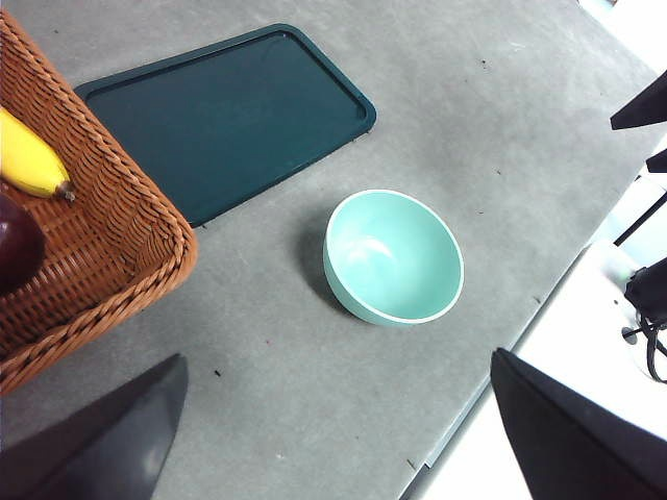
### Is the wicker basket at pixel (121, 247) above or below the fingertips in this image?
In the image, the wicker basket at pixel (121, 247) is above the fingertips.

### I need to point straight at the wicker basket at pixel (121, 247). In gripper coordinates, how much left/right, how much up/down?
Move the gripper 16.0cm left and 4.7cm down.

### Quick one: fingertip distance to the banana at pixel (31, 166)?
The gap is 29.6cm.

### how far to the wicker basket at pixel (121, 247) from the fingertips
Distance is 27.5cm.

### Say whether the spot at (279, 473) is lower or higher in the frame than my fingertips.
The spot at (279, 473) is lower in the frame.

